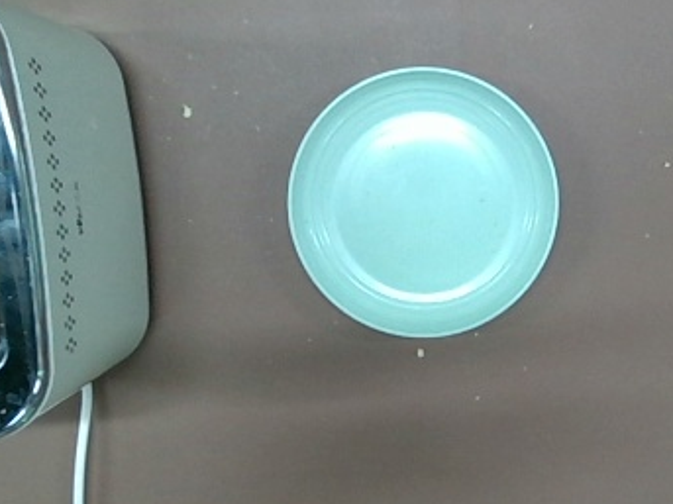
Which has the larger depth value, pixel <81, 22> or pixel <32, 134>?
Pixel <81, 22>

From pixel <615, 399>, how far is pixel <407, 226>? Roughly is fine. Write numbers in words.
Twenty-two centimetres

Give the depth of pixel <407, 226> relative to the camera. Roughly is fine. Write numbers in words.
Fifty-eight centimetres

